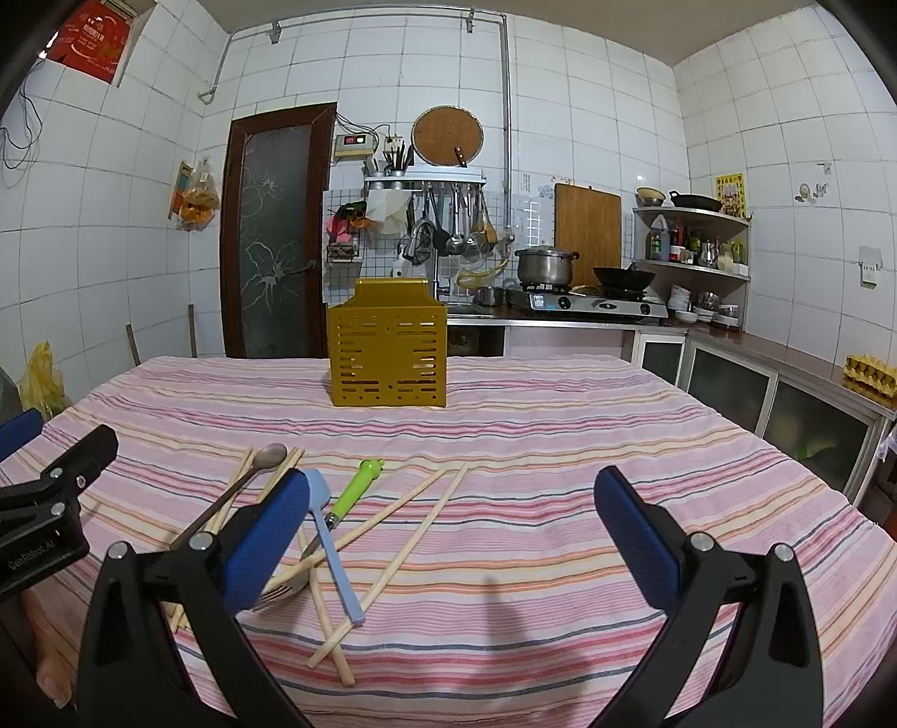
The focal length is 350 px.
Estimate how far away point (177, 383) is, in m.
0.461
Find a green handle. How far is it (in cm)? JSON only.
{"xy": [369, 471], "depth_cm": 28.0}
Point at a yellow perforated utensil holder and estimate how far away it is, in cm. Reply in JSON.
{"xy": [387, 335], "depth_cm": 42.4}
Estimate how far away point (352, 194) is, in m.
1.541
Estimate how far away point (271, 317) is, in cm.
170.1
